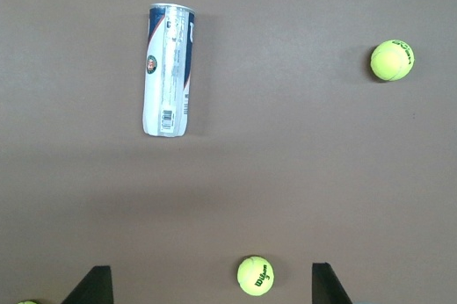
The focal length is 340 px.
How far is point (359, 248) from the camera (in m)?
0.655
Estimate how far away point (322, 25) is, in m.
0.588
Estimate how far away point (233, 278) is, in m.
0.672
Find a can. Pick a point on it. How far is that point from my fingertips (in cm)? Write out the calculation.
Where the fingertips would meet: at (212, 269), depth ≈ 16.4 cm
Can: at (171, 21), depth ≈ 54.4 cm
Ahead = object depth − fingertip depth = 54.4 − 16.4 = 38.0 cm
Right of the fingertips ≈ -9.1 cm
Down from the fingertips ≈ -25.9 cm
Distance = √(ahead² + right² + down²) = √(38.0² + (-9.1)² + (-25.9)²) = 46.9 cm
